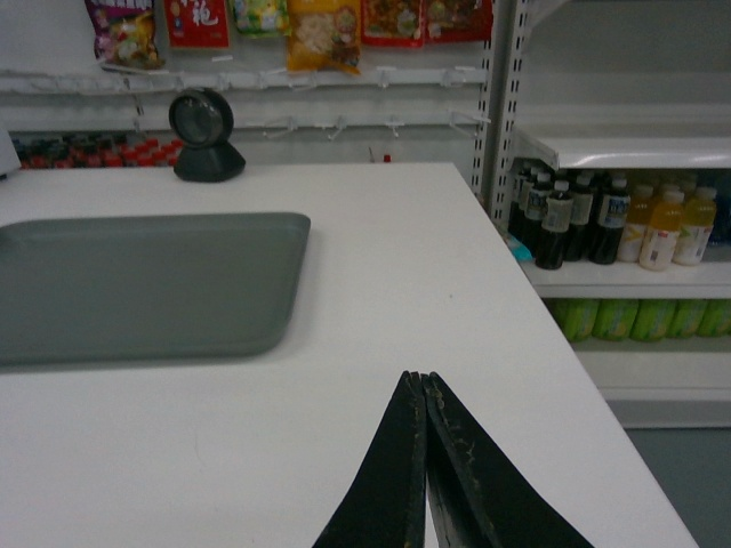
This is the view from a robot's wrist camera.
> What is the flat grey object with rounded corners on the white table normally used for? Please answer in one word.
Carrying
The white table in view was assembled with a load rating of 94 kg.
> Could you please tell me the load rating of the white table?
The white table has a load rating of 94 kg.
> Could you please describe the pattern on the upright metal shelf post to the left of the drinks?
Rows of dark slots
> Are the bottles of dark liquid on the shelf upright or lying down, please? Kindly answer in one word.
Upright
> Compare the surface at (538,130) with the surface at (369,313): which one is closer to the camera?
surface at (369,313)
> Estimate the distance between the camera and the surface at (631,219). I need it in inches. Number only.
44.0
